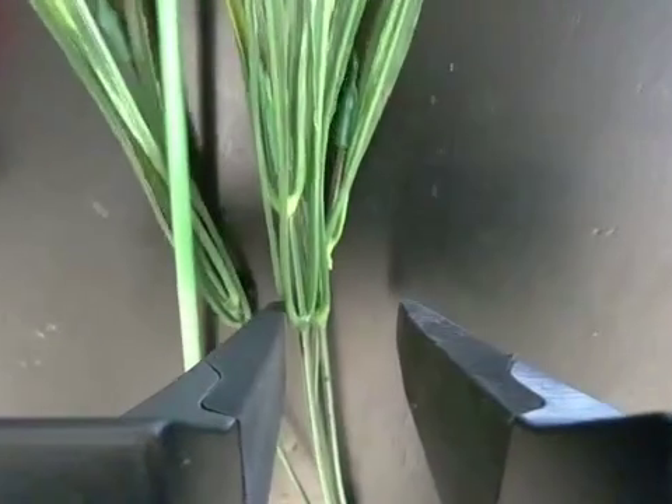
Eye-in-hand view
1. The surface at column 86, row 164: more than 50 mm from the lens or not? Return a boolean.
true
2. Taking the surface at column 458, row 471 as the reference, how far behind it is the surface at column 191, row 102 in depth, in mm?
30 mm
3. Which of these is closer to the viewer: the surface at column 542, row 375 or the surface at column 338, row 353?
the surface at column 542, row 375
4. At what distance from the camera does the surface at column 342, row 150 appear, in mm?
106 mm
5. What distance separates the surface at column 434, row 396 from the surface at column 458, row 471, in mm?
13 mm
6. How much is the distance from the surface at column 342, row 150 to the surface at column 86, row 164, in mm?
67 mm
